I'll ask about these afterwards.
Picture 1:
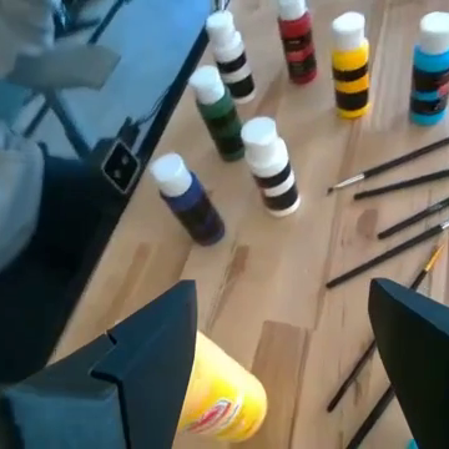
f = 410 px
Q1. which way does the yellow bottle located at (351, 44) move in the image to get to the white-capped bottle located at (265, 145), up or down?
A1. down

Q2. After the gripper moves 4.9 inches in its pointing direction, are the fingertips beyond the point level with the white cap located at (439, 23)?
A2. no

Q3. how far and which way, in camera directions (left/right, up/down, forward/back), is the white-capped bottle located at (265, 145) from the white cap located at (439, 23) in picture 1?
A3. left: 5 inches, down: 4 inches and back: 1 inch

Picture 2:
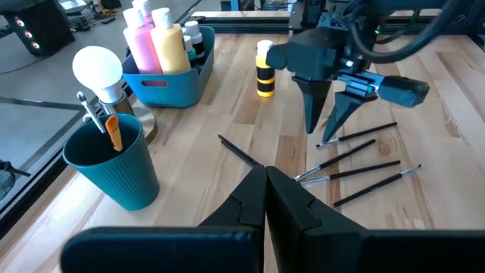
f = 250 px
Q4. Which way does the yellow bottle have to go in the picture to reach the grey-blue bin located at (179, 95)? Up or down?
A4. down

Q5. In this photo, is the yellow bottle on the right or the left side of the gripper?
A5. left

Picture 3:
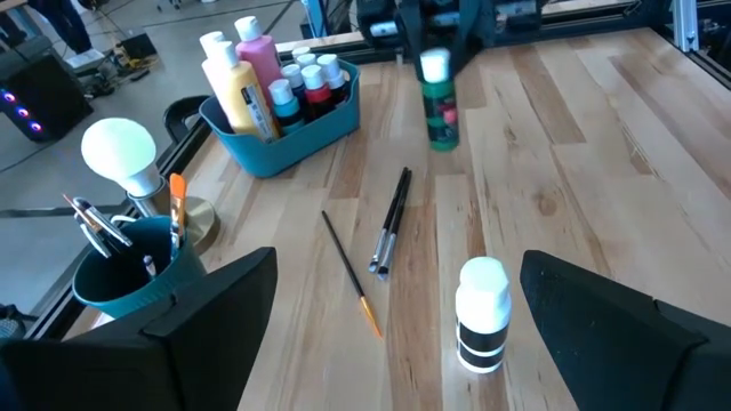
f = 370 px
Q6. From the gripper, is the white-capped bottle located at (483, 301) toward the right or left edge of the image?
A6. right

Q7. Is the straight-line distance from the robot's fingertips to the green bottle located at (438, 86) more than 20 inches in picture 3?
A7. no

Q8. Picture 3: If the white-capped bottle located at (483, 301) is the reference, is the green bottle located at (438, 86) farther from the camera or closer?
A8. farther

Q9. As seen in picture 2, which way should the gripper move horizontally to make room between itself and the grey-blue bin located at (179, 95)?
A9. right

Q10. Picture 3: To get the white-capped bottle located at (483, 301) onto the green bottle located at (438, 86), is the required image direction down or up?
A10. up

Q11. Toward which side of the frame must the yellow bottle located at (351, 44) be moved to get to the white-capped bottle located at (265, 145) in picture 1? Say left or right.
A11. left

